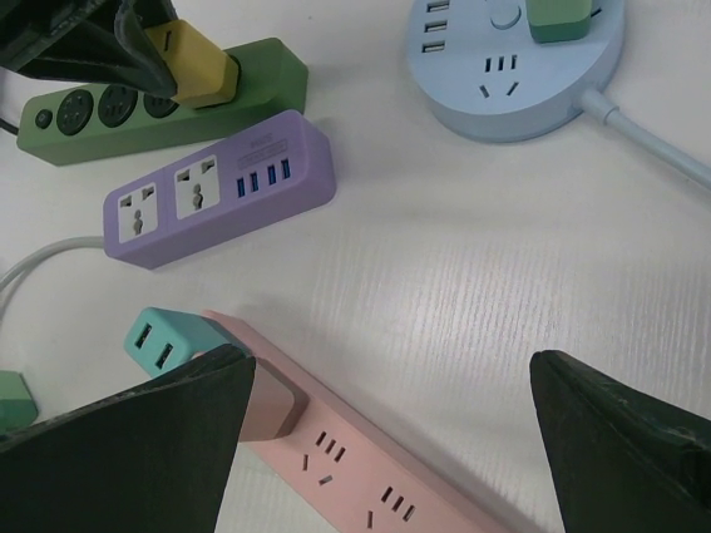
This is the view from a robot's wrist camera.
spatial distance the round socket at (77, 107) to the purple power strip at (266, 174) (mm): 194
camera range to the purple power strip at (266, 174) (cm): 28
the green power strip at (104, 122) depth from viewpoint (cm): 34
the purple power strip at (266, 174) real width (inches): 2
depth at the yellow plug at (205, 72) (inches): 11
